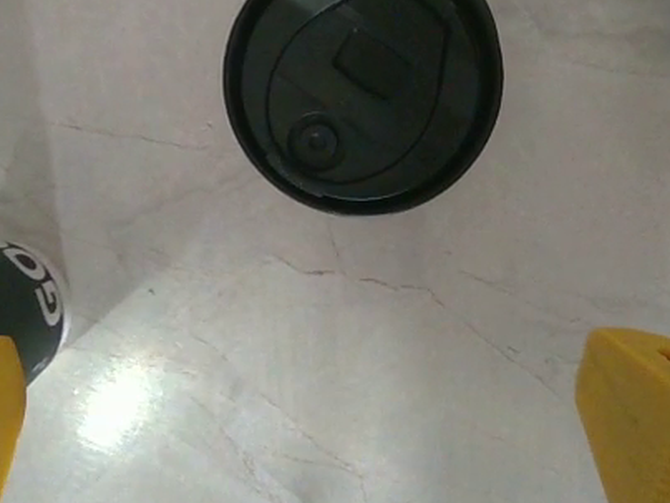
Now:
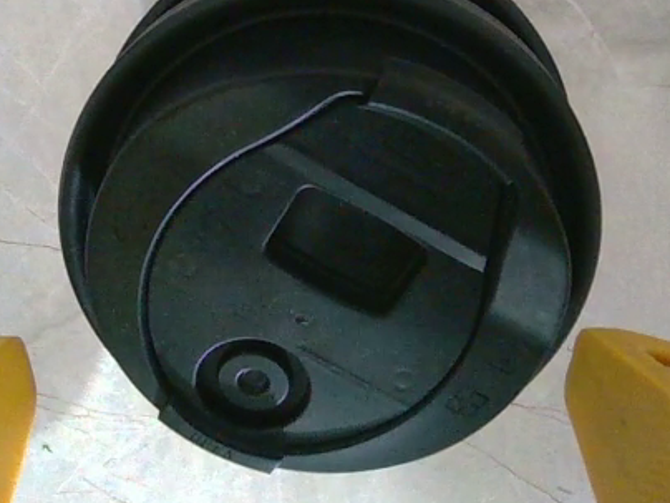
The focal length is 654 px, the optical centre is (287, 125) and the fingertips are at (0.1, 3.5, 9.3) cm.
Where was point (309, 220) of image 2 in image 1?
[355, 49]
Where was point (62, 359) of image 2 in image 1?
[171, 225]
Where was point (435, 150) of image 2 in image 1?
[415, 11]
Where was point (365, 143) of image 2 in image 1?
[384, 7]
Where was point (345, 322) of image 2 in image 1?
[367, 104]
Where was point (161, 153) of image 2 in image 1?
[288, 8]
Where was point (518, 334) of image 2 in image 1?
[453, 114]
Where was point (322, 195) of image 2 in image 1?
[362, 34]
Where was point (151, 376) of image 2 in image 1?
[266, 135]
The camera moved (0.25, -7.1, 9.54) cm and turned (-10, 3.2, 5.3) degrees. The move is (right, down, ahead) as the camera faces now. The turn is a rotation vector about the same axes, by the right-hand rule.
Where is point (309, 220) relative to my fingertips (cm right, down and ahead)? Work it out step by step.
In image 1: (355, 49)
Lens distortion: small
Corrected for the turn = (355, 49) rotated by (10, -3.2, -5.3) degrees = (307, -74)
Shift in y = -74 − 220 = -294 px
Pixels from centre = -74 − 125 = -199 px
Depth = (focal length × move down − pixels from centre × move ahead) ÷ shift = (654 × (-7.1) − (-199) × 9.54) ÷ (-294) = (-4643.4 − (-1898.46)) ÷ (-294) = -2744.94 ÷ (-294) = 9.3 cm
Right of the camera = (x − centre x) × depth ÷ focal length = (309 − 287) × 9.3 ÷ 654 = 0.3 cm
Down from the camera = (y − centre y) × depth ÷ focal length = (220 − 125) × 9.3 ÷ 654 = 1.4 cm
From the fingertips = (right, down, depth) − fingertips = (0.3, 1.4, 9.3) − (0.1, 3.5, 9.3) = (0.2, -2.1, 0.0) cm
Is that point where the fingertips would close? no
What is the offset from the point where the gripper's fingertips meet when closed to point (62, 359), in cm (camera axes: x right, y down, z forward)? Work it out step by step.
In image 1: (171, 225)
Lens distortion: small
Corrected for the turn = (171, 225) rotated by (10, -3.2, -5.3) degrees = (139, 123)
Shift in y = 123 − 359 = -236 px
Pixels from centre = 123 − 125 = -2 px
Depth = (focal length × move down − pixels from centre × move ahead) ÷ shift = (654 × (-7.1) − (-2) × 9.54) ÷ (-236) = (-4643.4 − (-19.08)) ÷ (-236) = -4624.32 ÷ (-236) = 19.6 cm
Right of the camera = (x − centre x) × depth ÷ focal length = (62 − 287) × 19.6 ÷ 654 = -6.7 cm
Down from the camera = (y − centre y) × depth ÷ focal length = (359 − 125) × 19.6 ÷ 654 = 7.0 cm
From the fingertips = (right, down, depth) − fingertips = (-6.7, 7.0, 19.6) − (0.1, 3.5, 9.3) = (-6.8, 3.5, 10.3) cm
Is that point where the fingertips would close? no
